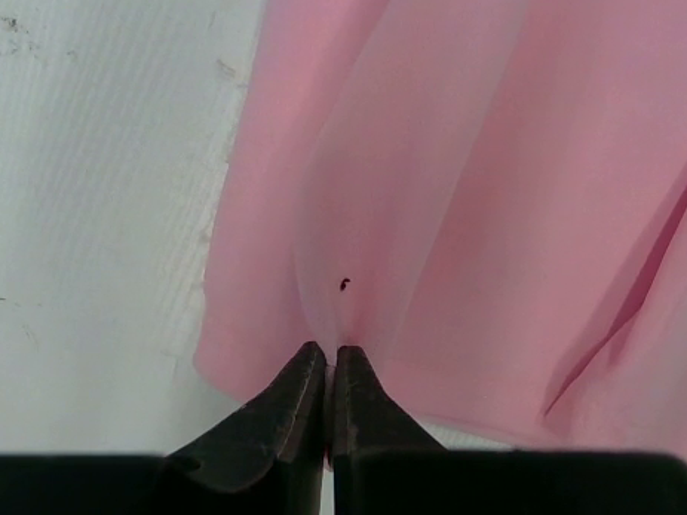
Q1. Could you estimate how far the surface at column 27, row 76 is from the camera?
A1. Around 20.2 centimeters.

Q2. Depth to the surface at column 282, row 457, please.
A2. 7.6 centimeters, roughly.

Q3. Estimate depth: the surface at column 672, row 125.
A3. Looks like 19.6 centimeters.

